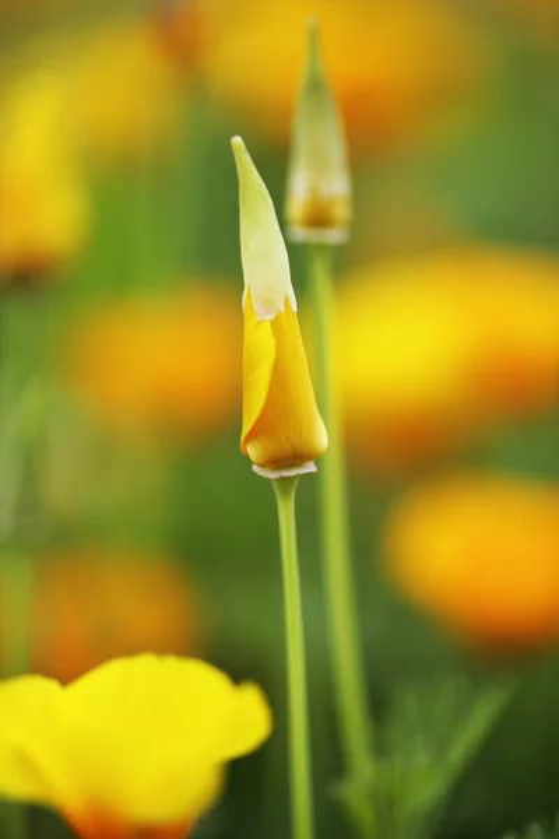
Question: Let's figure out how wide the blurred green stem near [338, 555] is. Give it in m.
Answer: 0.003 m

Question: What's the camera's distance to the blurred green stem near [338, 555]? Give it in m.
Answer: 0.286 m

